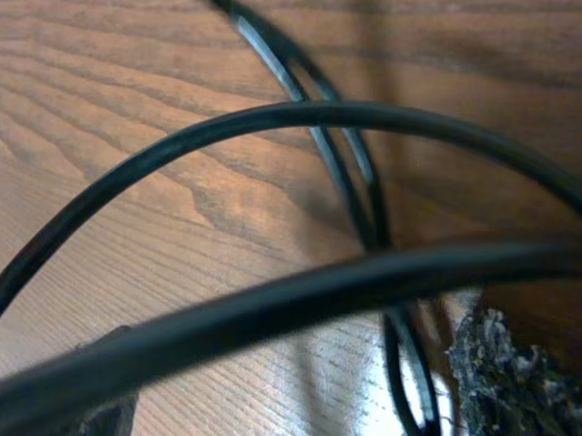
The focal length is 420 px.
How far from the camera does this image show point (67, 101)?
0.210m

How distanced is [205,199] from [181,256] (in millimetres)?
26

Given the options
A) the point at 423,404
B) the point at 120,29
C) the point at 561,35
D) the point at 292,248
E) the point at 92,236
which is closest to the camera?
the point at 561,35

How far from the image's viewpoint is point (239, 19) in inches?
5.46

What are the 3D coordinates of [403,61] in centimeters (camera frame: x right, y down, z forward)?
(2.9, -4.0, 10.6)

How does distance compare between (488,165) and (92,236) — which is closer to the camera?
(488,165)

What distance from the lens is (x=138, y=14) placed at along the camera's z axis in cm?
17.2

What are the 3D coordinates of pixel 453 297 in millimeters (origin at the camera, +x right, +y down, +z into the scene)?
(39, 19, 101)

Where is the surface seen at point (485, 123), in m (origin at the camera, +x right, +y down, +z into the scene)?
(0.045, -0.022, 0.096)

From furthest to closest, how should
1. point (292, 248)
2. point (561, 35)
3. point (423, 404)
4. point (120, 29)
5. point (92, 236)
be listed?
point (92, 236) > point (120, 29) > point (292, 248) > point (423, 404) > point (561, 35)

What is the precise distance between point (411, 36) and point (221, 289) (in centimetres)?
10.0

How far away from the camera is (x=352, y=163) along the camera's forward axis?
0.116 m

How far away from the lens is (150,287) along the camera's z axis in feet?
0.572

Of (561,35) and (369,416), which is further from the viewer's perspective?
(369,416)

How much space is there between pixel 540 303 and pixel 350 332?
0.159 ft

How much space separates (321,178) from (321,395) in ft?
0.212

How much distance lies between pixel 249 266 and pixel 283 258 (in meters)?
0.015

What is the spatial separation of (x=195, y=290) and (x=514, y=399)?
4.53 inches

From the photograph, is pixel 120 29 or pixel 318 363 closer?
pixel 318 363

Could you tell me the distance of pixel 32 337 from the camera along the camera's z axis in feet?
0.806

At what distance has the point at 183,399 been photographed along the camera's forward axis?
164 mm

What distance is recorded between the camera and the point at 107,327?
7.68 inches

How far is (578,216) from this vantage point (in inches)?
3.39
